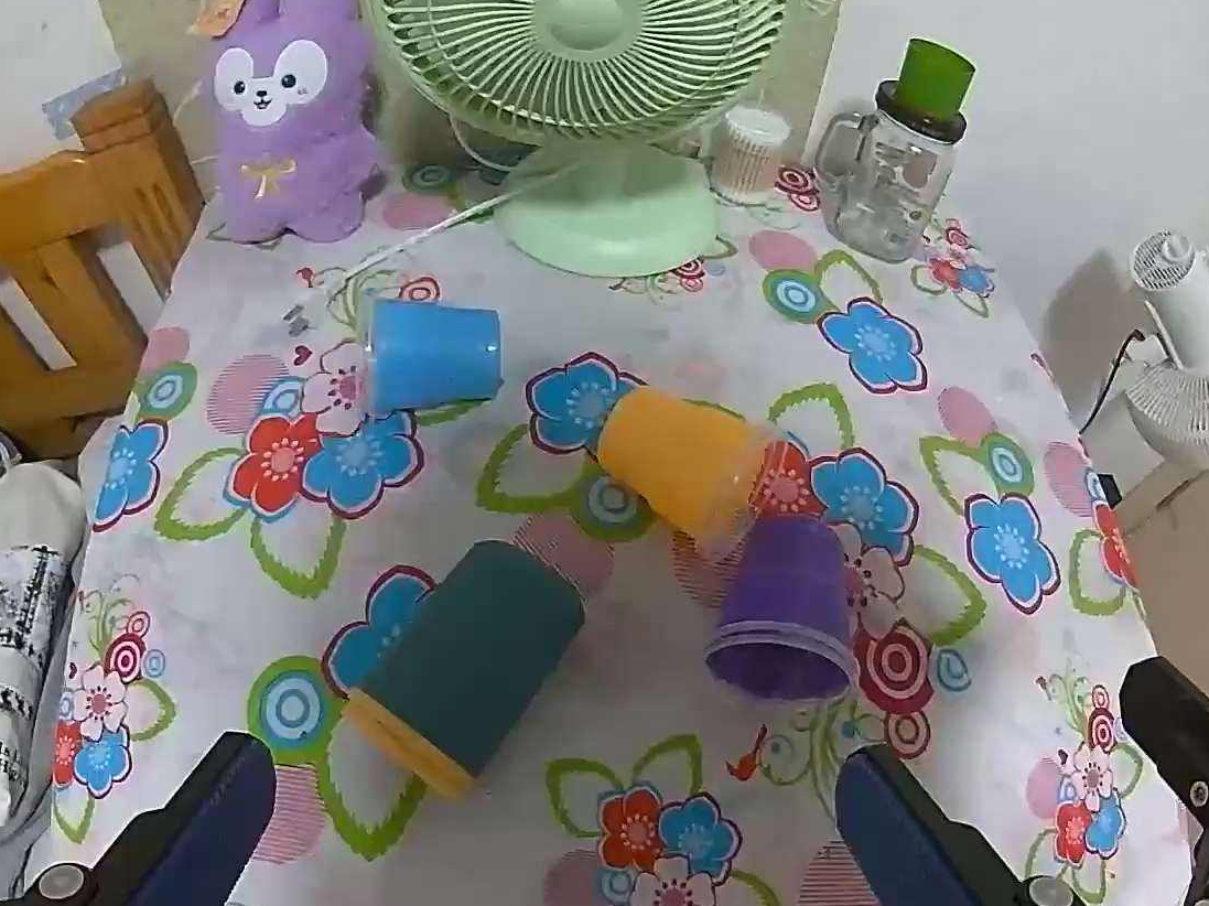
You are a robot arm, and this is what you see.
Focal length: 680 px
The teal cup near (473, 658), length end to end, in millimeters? 109
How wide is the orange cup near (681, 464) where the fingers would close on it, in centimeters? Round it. 6
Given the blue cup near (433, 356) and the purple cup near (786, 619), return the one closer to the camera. purple cup
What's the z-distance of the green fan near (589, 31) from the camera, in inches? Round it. 10
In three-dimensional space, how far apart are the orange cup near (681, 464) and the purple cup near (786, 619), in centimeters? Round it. 9
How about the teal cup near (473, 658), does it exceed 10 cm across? no
